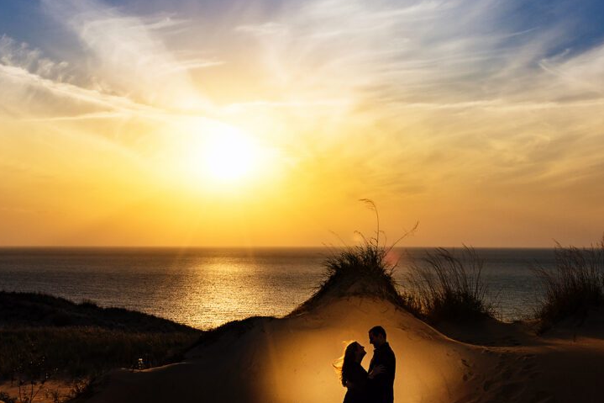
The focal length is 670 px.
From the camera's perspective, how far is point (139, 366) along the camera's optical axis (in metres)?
15.3

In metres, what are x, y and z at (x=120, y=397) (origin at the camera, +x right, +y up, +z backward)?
(-3.24, -3.53, -12.23)

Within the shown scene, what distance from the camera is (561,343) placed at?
12.5 m

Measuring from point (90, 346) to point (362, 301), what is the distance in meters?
8.71

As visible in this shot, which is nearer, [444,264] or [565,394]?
[565,394]

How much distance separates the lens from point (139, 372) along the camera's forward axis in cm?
1291

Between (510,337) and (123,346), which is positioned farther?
(123,346)

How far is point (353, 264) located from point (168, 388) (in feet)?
17.0

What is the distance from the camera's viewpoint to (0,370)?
17.0 m

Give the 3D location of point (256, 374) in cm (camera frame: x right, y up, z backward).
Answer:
(-83, -324, -1253)

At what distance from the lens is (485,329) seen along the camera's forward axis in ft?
49.9

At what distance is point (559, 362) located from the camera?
35.7ft

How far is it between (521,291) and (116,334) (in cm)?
4415

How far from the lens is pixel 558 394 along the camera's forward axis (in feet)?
32.9

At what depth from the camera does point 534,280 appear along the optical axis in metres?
77.0

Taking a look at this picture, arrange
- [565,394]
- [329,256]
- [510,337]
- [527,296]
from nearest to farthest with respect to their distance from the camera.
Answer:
[565,394], [510,337], [329,256], [527,296]

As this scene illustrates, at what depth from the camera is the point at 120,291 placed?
226ft

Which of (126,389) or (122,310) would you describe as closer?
(126,389)

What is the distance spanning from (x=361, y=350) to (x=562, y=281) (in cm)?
916

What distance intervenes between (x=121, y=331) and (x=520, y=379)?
63.1 ft

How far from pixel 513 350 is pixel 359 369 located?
4679 millimetres

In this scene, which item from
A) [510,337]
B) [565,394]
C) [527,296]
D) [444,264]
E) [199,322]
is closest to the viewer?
[565,394]

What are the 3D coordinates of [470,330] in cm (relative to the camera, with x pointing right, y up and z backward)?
(390, -300, -1529)
